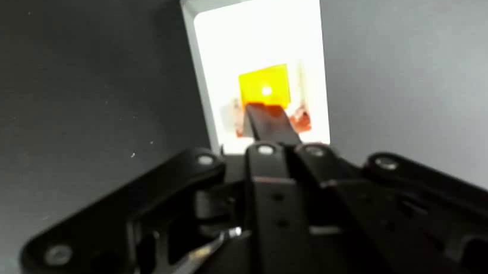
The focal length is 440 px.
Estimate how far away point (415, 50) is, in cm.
22.5
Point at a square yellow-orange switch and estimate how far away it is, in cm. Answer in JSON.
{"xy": [263, 84], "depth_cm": 17.4}
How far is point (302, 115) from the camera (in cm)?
18.2
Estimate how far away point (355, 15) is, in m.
0.21
